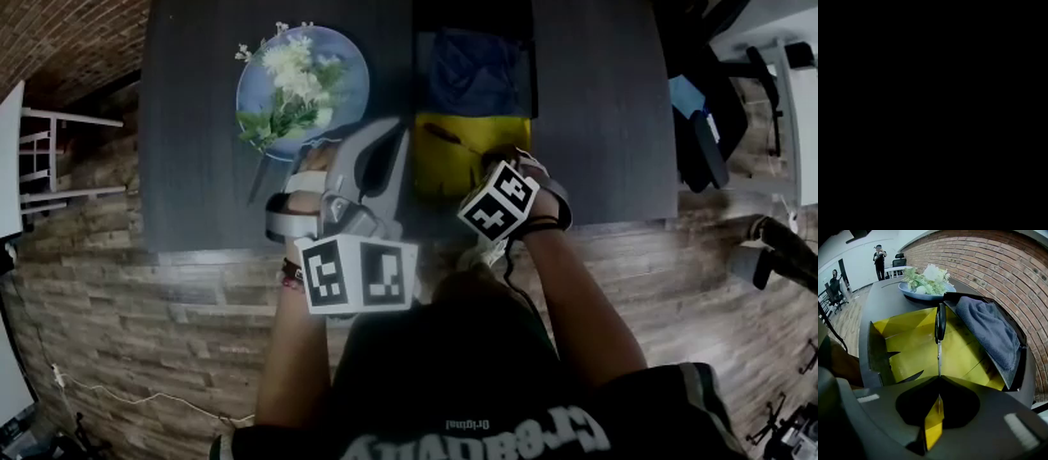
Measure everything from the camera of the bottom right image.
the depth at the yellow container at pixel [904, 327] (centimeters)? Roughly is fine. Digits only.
14
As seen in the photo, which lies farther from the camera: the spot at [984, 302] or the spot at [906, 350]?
spot at [984, 302]
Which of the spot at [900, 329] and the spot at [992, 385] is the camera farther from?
spot at [900, 329]
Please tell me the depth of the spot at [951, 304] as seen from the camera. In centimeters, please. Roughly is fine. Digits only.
12
